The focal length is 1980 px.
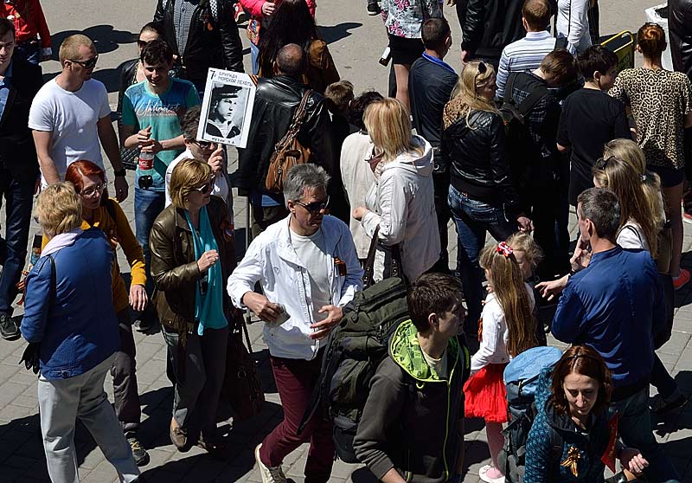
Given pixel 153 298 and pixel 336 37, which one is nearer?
pixel 153 298

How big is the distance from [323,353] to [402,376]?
76.3 inches

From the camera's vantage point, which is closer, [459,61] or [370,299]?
[370,299]

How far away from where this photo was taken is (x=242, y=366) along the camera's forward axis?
12173 mm

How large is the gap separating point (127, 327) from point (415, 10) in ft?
26.3

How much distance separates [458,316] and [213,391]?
3.31m

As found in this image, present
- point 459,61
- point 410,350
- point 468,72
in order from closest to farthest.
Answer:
point 410,350
point 468,72
point 459,61

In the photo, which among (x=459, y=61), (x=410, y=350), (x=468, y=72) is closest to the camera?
(x=410, y=350)

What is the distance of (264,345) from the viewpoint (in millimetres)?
14171

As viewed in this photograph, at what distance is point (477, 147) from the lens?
13.1 m

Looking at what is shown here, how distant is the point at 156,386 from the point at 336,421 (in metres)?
4.19

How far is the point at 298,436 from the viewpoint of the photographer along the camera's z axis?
10.7 metres

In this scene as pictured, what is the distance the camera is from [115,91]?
76.0 ft

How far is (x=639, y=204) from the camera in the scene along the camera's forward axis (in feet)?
37.7

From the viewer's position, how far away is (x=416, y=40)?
19.3 metres

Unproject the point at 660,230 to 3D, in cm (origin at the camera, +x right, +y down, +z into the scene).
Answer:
(189, -7, 1191)

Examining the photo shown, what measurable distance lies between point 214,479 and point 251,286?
1.60 metres

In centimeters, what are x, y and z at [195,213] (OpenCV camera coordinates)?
(-86, -16, 1130)

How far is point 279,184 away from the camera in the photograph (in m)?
13.4

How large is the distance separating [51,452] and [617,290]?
3254 mm

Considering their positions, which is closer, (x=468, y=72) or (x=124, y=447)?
(x=124, y=447)

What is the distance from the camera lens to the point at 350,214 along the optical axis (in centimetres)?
1336

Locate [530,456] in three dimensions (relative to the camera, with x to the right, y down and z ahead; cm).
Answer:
(81, 94, 864)
